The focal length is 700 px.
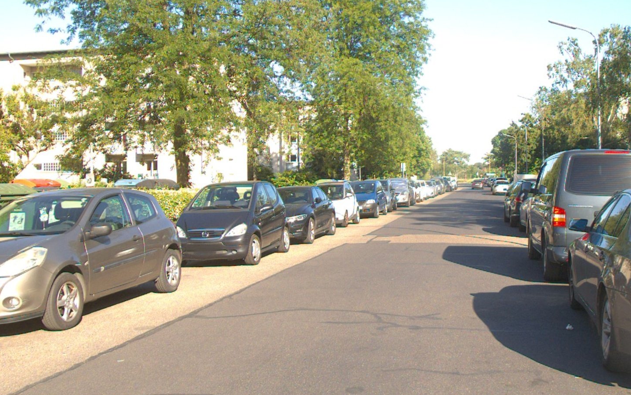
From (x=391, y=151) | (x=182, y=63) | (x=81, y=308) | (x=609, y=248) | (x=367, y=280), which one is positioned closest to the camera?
(x=609, y=248)

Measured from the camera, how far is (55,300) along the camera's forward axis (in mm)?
7593

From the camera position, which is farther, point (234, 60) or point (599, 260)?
point (234, 60)

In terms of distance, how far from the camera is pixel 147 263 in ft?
31.3

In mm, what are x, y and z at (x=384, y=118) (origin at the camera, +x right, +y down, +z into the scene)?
(6309, -6892, 64413)

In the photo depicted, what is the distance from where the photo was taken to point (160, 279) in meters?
10.0

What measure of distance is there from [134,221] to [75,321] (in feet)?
5.99

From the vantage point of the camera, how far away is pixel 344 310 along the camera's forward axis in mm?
8336

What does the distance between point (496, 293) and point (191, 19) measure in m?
25.4

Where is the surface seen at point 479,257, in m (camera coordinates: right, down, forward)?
(3.25, 1.14, 13.84)

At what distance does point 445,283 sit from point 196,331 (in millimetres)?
4223

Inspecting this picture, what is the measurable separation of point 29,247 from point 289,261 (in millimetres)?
6639

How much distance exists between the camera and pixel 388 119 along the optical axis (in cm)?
6739

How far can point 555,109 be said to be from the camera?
66813 mm

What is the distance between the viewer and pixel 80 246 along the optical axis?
26.8 feet

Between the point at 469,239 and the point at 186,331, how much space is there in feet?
37.7

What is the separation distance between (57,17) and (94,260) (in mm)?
21530

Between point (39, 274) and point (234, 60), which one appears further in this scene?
point (234, 60)

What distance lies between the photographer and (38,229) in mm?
9674

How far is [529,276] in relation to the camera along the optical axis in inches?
434

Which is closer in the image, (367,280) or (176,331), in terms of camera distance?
(176,331)

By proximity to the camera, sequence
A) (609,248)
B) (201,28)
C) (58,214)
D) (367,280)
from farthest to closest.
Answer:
1. (201,28)
2. (367,280)
3. (58,214)
4. (609,248)

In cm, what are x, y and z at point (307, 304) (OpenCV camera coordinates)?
(-10, 126, 885)
